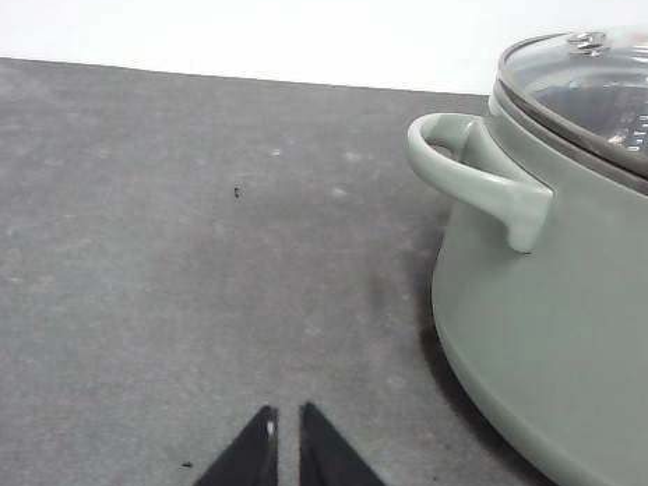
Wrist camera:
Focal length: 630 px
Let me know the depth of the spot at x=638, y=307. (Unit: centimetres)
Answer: 20.0 cm
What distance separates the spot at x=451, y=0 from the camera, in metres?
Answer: 0.693 m
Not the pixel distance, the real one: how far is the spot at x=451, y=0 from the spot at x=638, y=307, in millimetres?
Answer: 566 mm
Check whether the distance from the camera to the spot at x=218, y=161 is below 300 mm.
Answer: No
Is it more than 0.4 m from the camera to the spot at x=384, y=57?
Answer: Yes
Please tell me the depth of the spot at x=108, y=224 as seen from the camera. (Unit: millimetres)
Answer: 411 mm
